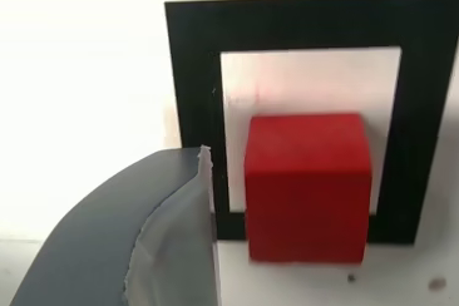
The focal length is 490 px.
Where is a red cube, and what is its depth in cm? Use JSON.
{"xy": [306, 162], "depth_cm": 15.4}
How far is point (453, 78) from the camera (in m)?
0.166
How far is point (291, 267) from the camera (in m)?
0.229
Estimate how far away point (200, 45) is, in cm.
17.2
